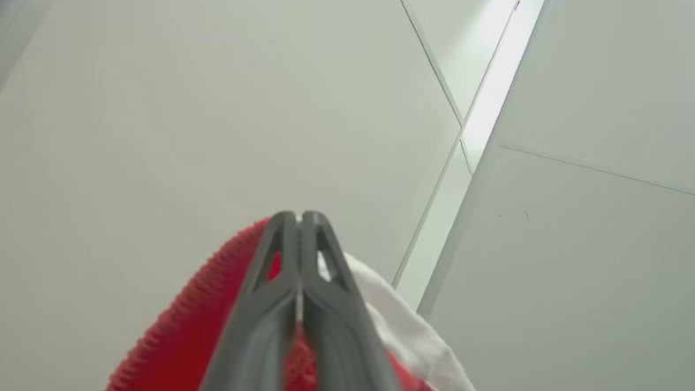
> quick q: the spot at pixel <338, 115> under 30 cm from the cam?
No.
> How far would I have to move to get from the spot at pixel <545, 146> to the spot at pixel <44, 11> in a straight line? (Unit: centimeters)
104.5
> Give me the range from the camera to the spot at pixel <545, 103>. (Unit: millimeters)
1109
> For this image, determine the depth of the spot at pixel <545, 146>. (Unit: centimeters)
108.4
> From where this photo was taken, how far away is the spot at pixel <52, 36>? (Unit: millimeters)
345
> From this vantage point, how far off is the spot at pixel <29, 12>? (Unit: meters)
0.326
